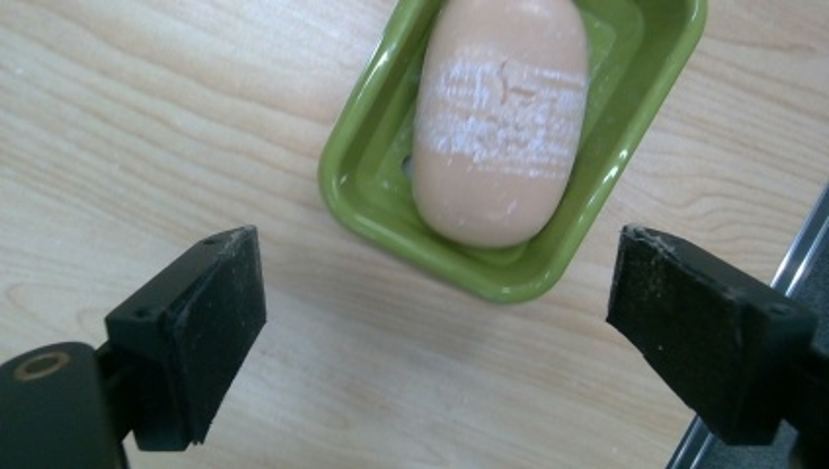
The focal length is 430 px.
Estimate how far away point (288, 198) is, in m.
0.169
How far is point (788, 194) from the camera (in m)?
0.184
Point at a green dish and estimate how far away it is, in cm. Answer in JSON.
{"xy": [644, 32], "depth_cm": 15.2}
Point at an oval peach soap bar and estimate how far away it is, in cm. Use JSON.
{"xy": [501, 96], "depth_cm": 13.1}
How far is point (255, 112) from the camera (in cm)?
16.3
